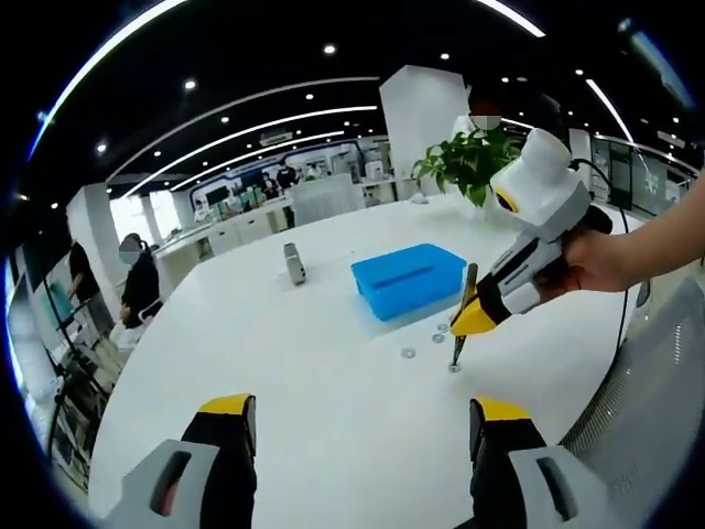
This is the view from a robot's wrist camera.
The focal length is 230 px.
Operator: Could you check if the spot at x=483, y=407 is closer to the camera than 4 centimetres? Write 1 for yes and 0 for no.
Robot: 0
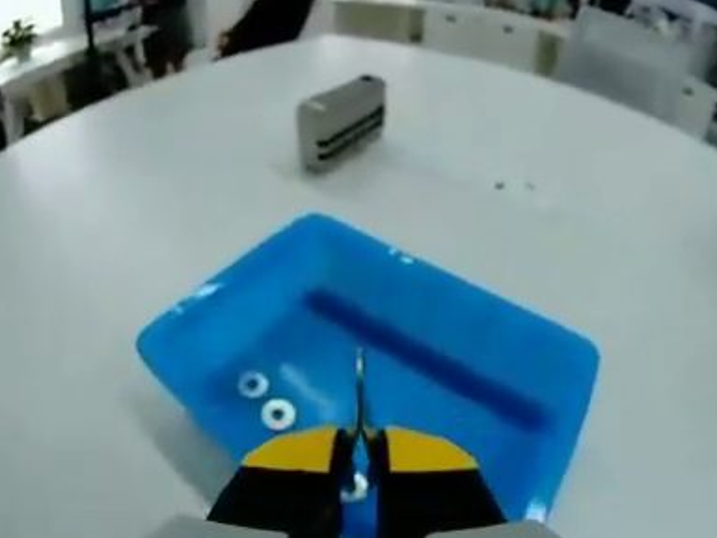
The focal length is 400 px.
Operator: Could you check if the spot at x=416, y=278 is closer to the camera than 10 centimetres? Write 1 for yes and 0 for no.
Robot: 0
